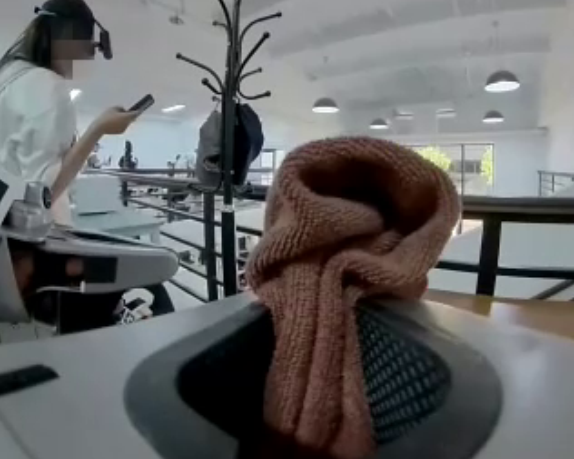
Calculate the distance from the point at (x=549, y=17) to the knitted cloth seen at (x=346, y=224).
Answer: Around 5.33m
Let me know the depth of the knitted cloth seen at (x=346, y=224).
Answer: Around 0.09m
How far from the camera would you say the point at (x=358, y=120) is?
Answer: Around 6.57m
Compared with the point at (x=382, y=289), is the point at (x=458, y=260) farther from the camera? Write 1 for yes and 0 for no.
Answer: 1
